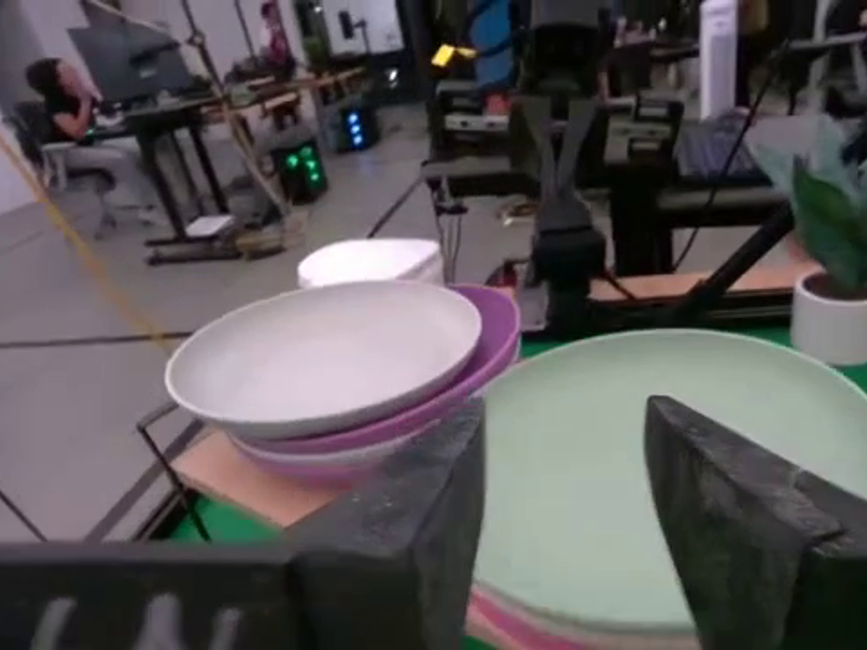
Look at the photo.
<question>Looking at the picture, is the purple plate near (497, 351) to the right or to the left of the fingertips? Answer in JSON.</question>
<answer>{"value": "left"}</answer>
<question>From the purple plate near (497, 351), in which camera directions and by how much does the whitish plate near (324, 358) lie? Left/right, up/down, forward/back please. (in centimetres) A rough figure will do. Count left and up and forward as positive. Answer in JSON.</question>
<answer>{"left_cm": 14, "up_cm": -1, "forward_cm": 9}</answer>
